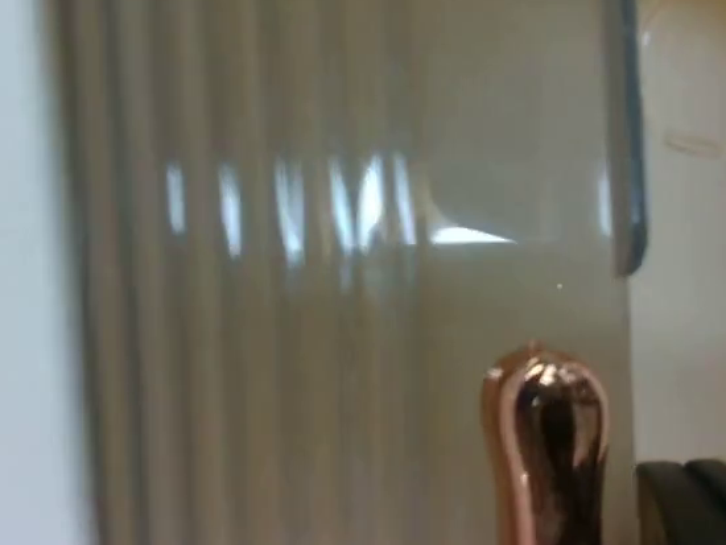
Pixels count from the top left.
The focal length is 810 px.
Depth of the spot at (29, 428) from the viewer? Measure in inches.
14.5

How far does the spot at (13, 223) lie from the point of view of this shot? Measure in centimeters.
37.7

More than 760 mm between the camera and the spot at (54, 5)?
no

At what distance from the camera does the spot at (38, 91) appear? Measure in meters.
0.383

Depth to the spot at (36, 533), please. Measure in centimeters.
36.3

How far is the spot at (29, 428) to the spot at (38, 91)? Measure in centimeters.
15.6

